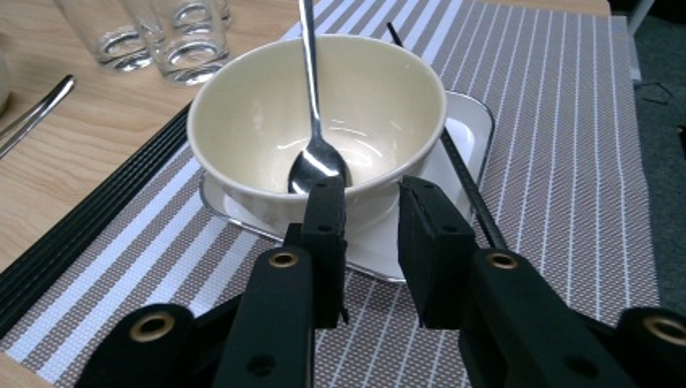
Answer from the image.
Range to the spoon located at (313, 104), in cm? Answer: 20.0 cm
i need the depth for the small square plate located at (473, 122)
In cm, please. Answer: 24.0 cm
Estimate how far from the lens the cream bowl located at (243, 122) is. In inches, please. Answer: 7.8 in
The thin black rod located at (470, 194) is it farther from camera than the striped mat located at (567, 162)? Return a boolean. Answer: false
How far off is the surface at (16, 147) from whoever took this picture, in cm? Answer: 26.4 cm
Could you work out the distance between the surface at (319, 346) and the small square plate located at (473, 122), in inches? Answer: 6.9 in
